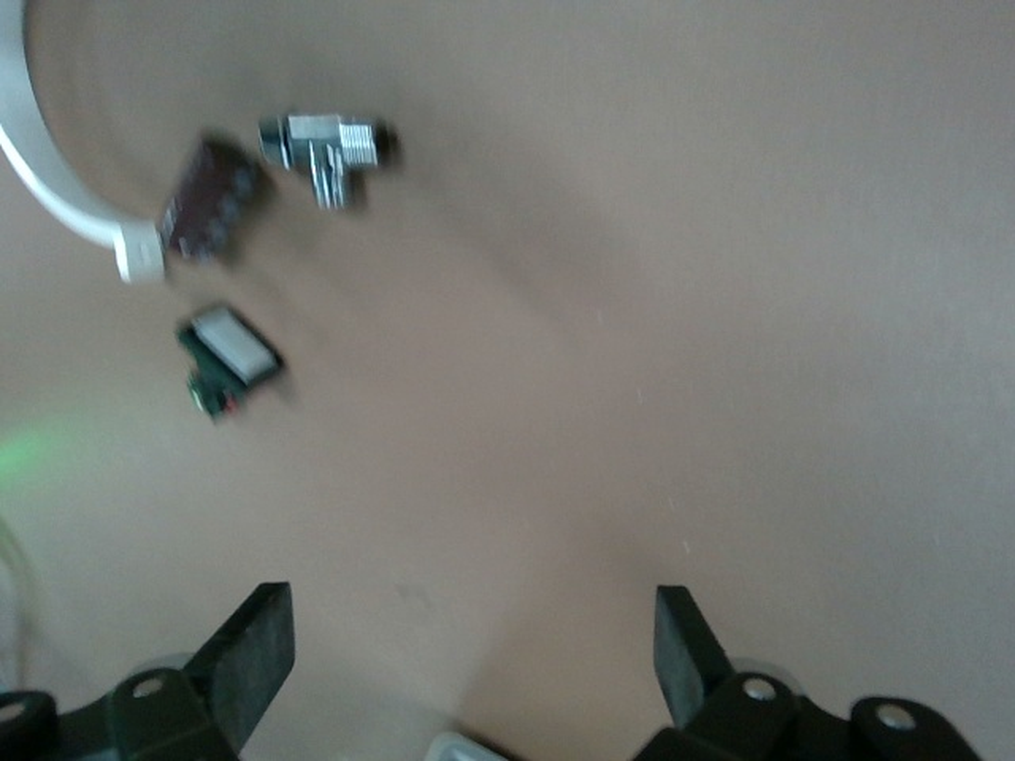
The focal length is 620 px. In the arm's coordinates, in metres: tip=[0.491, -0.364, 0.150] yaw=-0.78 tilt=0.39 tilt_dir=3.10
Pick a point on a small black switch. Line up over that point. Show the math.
Small black switch: at (232, 352)
Spot straight below the gripper: (583, 409)
Offset right in the image ≈ -0.189 m
Offset up in the image ≈ 0.022 m
Image right, in the arm's axes = (cos(yaw), sin(yaw)) = (cos(-0.78), sin(-0.78)) = (0.711, -0.703)
Image up, in the arm's axes = (-sin(yaw), cos(yaw)) = (0.703, 0.711)
Move = offset right × image right + offset up × image up = -0.189 × (0.711, -0.703) + 0.022 × (0.703, 0.711) = (-0.119, 0.149) m
New position = tip + move = (0.491, -0.364) + (-0.119, 0.149) = (0.372, -0.215) m
Length of the move = √((-0.119)² + 0.149²) = 0.191 m
Lined up already (within 0.02 m)? 0.191 ≥ 0.02, so no
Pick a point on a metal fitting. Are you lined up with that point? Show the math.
Metal fitting: at (327, 146)
Spot straight below the gripper: (583, 409)
Offset right in the image ≈ -0.115 m
Offset up in the image ≈ 0.124 m
Image right, in the arm's axes = (cos(yaw), sin(yaw)) = (cos(-0.78), sin(-0.78)) = (0.711, -0.703)
Image up, in the arm's axes = (-sin(yaw), cos(yaw)) = (0.703, 0.711)
Move = offset right × image right + offset up × image up = -0.115 × (0.711, -0.703) + 0.124 × (0.703, 0.711) = (0.005, 0.169) m
New position = tip + move = (0.491, -0.364) + (0.005, 0.169) = (0.496, -0.195) m
Length of the move = √(0.005² + 0.169²) = 0.169 m
Lined up (within 0.02 m)? 0.169 ≥ 0.02, so no
